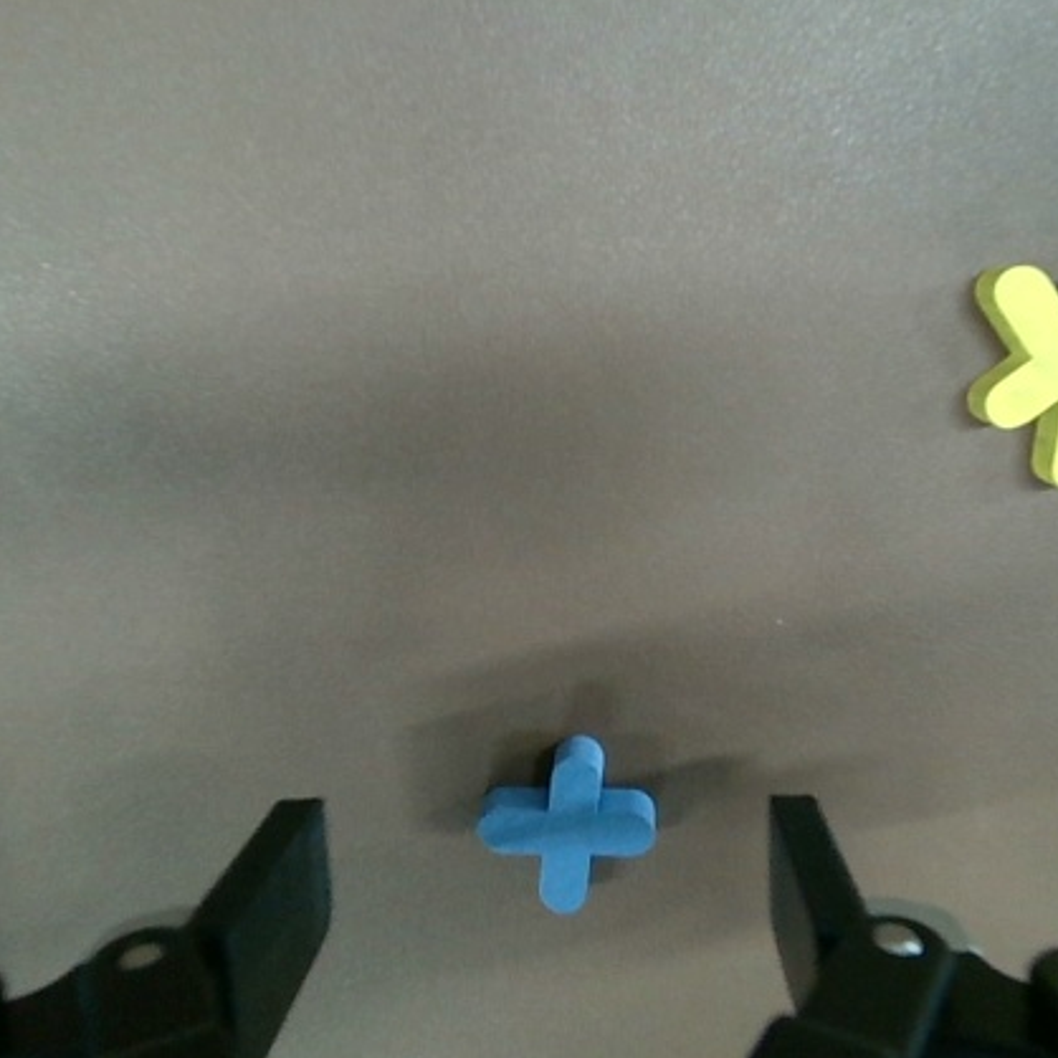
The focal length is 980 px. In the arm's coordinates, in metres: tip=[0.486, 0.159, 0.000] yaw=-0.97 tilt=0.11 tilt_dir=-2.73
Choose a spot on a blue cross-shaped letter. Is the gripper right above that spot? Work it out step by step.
Blue cross-shaped letter: at (573, 821)
Where the gripper would land: (546, 831)
Gap right in the image ≈ 0.005 m
Gap up in the image ≈ 0.002 m
Image right, in the arm's axes = (cos(yaw), sin(yaw)) = (cos(-0.97), sin(-0.97)) = (0.565, -0.825)
Image up, in the arm's axes = (-sin(yaw), cos(yaw)) = (0.825, 0.565)
Move = gap right * image right + gap up * image up = 0.005 * (0.565, -0.825) + 0.002 * (0.825, 0.565) = (0.004, -0.003) m
New position = tip + move = (0.486, 0.159) + (0.004, -0.003) = (0.490, 0.156) m
Distance to move = sqrt(0.004^2 + (-0.003)^2) = 0.005 m
Lined up (within 0.02 m)? 0.005 < 0.02, so yes
